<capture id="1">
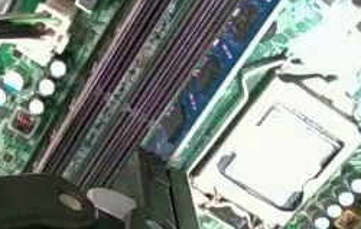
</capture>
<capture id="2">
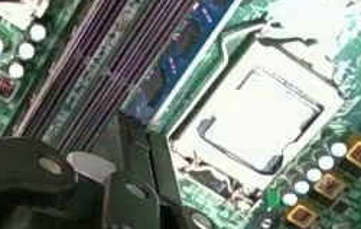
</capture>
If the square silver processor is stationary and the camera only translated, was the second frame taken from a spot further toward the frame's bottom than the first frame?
Yes.
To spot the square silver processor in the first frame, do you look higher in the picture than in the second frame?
No.
